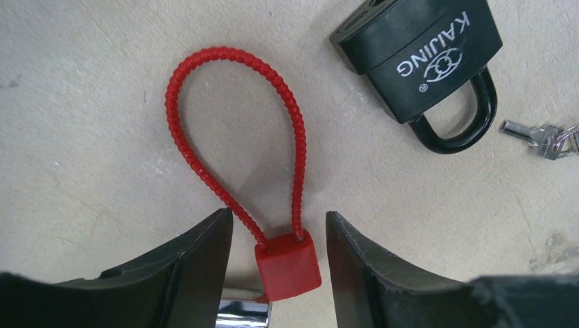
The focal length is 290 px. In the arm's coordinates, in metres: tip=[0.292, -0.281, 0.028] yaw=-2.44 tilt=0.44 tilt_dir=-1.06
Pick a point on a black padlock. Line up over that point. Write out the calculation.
Black padlock: at (418, 44)
Going straight down, the gripper lands at: (276, 197)
Offset right in the picture ≈ 0.054 m
Offset up in the picture ≈ 0.080 m
Picture right, in the arm's axes = (cos(yaw), sin(yaw)) = (cos(-2.44), sin(-2.44)) = (-0.764, -0.645)
Picture up, in the arm's axes = (-sin(yaw), cos(yaw)) = (0.645, -0.764)
Move = offset right × picture right + offset up × picture up = 0.054 × (-0.764, -0.645) + 0.080 × (0.645, -0.764) = (0.010, -0.096) m
Goal = tip + move = (0.292, -0.281) + (0.010, -0.096) = (0.302, -0.377) m
Distance to move = √(0.010² + (-0.096)²) = 0.097 m
Already lined up (within 0.02 m)? 0.097 ≥ 0.02, so no
